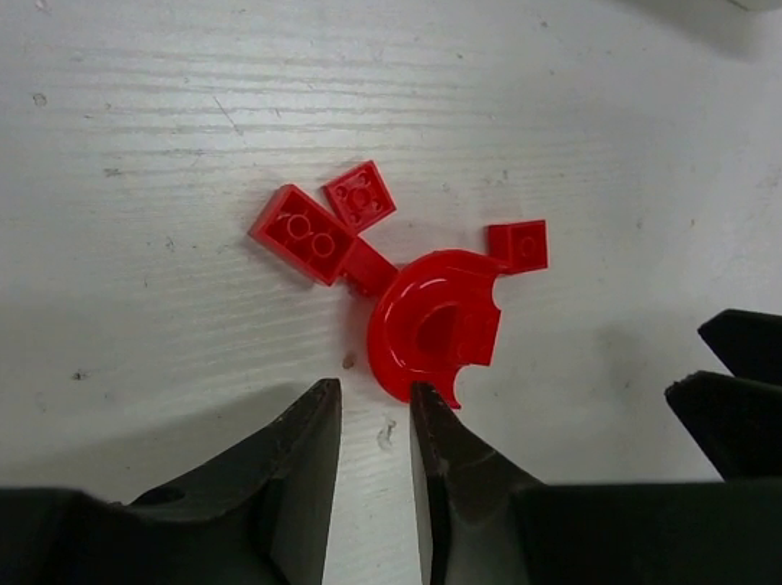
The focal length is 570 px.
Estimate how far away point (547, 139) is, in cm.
19.2
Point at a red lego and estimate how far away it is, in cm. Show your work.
Location: (358, 193)
Endpoints: (346, 174), (374, 222)
Size in pixels = sqrt((374 - 346)^2 + (222 - 174)^2) = 56 px
Actual size: about 1.6 cm
Depth = focal length * actual size / size in pixels = 570 * 1.6 / 56 = 16.3 cm
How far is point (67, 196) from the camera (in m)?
0.128
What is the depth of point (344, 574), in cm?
17.7
